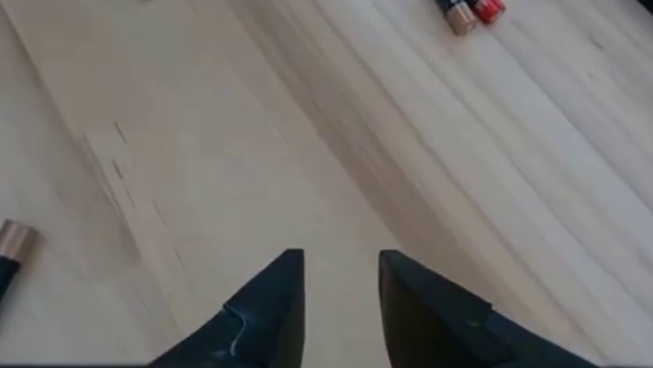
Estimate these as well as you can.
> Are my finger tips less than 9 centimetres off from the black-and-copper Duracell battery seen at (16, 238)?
No.
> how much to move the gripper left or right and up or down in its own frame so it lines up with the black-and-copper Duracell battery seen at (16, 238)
Left by 13.2 centimetres, down by 3.4 centimetres.
